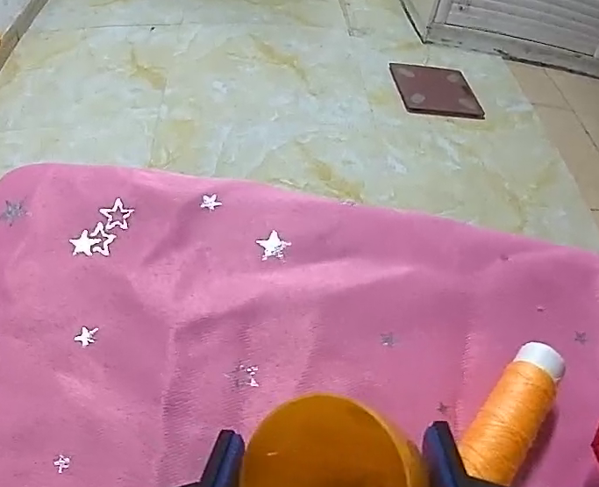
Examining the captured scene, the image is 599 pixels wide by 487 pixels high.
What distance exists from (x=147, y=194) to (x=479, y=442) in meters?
0.129

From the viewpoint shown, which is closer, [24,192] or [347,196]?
[24,192]

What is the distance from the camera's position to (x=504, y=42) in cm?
181.6

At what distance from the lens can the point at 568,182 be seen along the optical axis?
1.422 metres

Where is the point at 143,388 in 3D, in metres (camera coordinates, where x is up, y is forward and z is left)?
(-0.037, 0.134, 0.041)

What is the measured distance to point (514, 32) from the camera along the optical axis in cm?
179.8

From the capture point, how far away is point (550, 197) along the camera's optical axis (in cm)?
136.5

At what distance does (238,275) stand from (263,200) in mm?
32

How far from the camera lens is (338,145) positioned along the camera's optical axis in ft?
4.542

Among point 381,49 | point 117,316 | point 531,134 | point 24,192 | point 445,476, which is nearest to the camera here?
point 445,476

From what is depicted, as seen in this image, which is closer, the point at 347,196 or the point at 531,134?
the point at 347,196

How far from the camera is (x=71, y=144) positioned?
1309mm

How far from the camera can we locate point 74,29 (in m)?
1.697

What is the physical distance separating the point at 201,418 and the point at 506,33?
2.034m

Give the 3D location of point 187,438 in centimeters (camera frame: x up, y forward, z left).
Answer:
(-4.8, 12.7, 2.9)

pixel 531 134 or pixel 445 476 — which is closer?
pixel 445 476

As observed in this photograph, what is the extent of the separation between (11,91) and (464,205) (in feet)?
4.445

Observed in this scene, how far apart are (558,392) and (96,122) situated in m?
1.427

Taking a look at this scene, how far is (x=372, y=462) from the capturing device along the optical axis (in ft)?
0.330

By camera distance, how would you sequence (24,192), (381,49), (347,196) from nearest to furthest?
(24,192)
(347,196)
(381,49)

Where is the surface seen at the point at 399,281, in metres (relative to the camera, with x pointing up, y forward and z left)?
(-0.012, 0.166, -0.031)

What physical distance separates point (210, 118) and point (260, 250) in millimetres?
1308

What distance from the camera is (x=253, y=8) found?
186.2 cm
